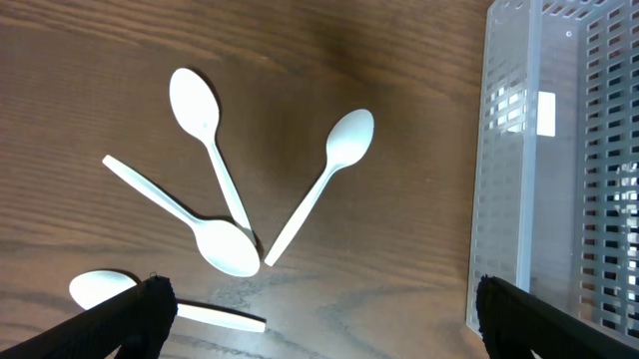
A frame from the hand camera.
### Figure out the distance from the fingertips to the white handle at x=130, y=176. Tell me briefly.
Something like 25.7 centimeters.

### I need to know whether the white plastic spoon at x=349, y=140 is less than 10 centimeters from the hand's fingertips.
no

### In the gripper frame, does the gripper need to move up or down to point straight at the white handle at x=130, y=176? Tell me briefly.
Shift down.

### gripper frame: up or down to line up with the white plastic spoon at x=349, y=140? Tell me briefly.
Go down.

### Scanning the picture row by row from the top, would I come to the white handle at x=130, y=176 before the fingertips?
Yes.

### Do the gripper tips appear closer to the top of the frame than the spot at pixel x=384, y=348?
Yes.

